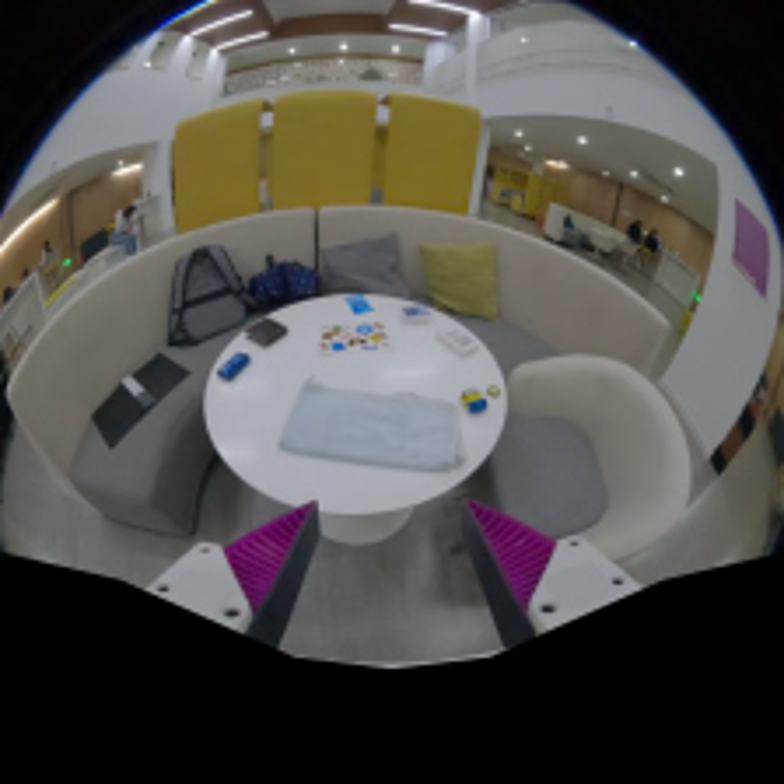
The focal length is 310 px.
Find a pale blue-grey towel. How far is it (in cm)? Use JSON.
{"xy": [372, 428], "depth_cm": 65.1}
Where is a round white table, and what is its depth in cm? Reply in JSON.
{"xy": [267, 435], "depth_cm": 63.1}
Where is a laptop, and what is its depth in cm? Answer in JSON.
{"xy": [134, 407], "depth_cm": 87.9}
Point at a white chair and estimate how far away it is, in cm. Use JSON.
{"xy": [603, 428], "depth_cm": 88.3}
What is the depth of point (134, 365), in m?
1.08
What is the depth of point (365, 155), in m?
1.30
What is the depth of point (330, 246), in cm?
150.7
